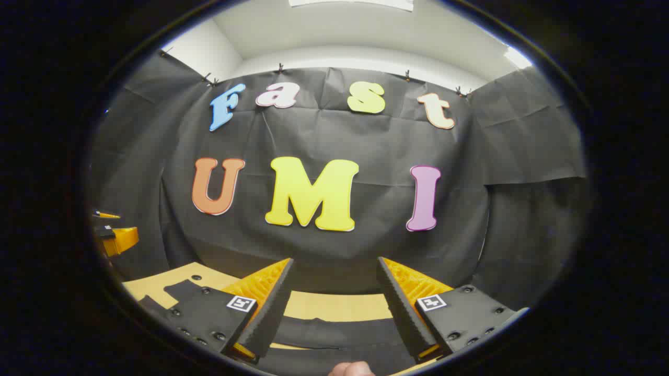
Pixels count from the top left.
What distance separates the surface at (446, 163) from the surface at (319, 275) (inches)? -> 32.9 inches
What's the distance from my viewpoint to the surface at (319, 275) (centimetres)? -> 62.6 centimetres
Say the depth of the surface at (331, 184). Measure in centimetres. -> 65.3 centimetres
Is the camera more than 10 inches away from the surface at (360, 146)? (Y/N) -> Y
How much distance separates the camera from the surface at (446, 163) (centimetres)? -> 69.0 centimetres
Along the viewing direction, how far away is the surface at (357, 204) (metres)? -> 0.650 metres
